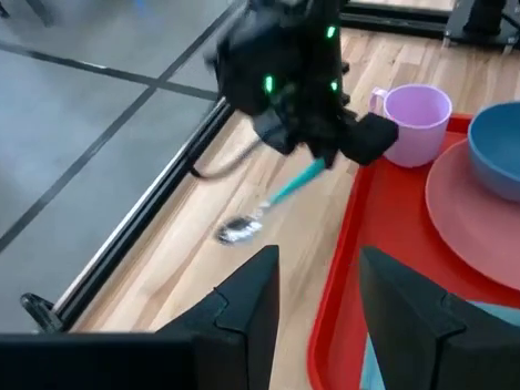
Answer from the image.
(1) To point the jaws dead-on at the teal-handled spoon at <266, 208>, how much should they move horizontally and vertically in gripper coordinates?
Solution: Left by 46 millimeters; down by 129 millimeters
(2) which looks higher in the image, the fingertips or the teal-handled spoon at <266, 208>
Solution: The teal-handled spoon at <266, 208>
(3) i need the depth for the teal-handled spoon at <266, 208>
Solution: ~514 millimeters
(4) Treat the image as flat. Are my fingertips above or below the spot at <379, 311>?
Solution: Above
